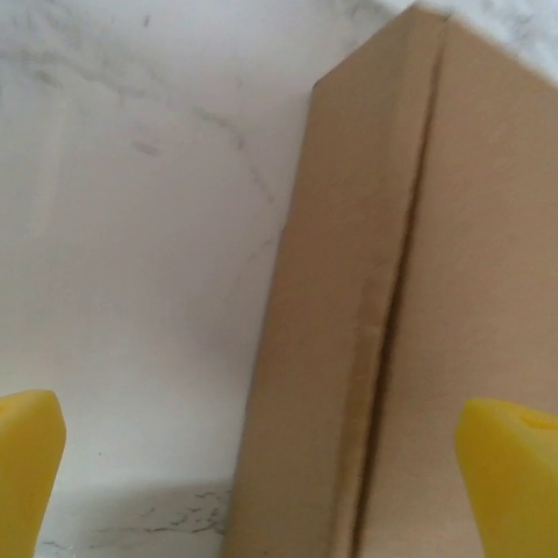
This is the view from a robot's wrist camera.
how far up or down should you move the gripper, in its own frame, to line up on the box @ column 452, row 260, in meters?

The up/down move of the end effector in its own frame that lines it up with the box @ column 452, row 260 is 0.022 m up.

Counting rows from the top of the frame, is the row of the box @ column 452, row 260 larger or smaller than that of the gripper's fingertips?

The row number is smaller for the box @ column 452, row 260.

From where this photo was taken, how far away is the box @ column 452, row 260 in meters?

The z-distance from the camera to the box is 0.111 m.

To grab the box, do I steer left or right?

To center on the box, the arm must translate right.

